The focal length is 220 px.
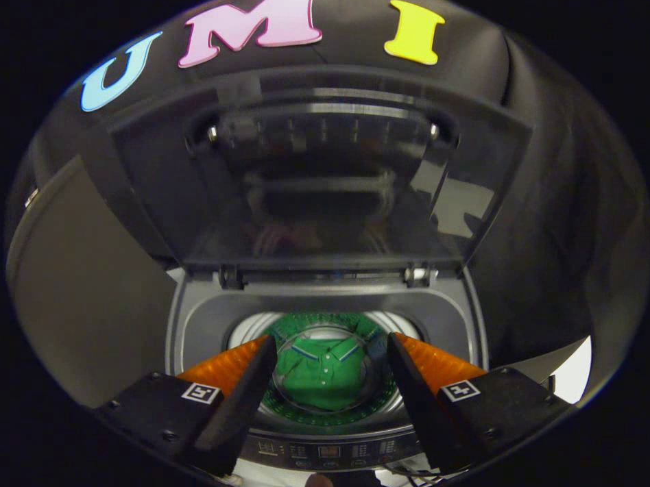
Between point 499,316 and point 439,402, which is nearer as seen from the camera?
point 439,402

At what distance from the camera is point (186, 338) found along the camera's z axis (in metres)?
0.199

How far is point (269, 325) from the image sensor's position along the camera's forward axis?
0.945 feet

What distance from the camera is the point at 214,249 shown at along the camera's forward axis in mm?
222

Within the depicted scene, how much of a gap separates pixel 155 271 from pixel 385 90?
30.8 cm

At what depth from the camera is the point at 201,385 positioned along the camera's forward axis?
67 mm

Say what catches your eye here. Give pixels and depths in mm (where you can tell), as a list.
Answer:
- drum [245, 328]: 284 mm
- washing machine [328, 297]: 250 mm
- lid [328, 174]: 160 mm
- control panel [328, 451]
- green shirt [326, 376]

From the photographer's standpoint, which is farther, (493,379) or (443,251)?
(443,251)

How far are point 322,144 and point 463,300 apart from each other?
0.246 meters

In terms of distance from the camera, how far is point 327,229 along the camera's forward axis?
0.206m

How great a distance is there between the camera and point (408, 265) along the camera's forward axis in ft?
0.812

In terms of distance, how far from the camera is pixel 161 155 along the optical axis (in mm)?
130

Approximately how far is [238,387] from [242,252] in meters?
0.168

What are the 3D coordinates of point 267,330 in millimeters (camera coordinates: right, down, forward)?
(-82, 138, 284)

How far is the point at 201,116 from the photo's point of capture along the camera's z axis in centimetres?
11.4

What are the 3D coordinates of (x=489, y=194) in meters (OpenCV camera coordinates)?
(0.158, -0.057, 0.171)

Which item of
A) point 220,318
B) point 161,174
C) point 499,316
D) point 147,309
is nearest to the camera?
point 161,174

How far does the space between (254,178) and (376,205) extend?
0.339 ft
